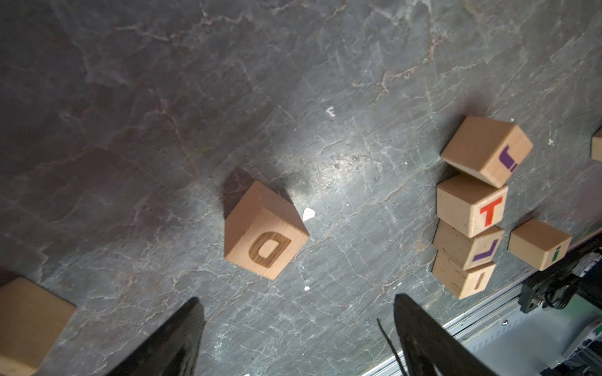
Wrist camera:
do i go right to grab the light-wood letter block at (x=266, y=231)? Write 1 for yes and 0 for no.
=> 0
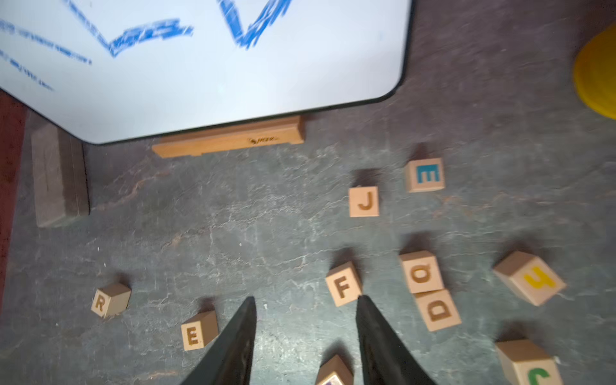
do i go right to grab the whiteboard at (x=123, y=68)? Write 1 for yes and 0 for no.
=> 0
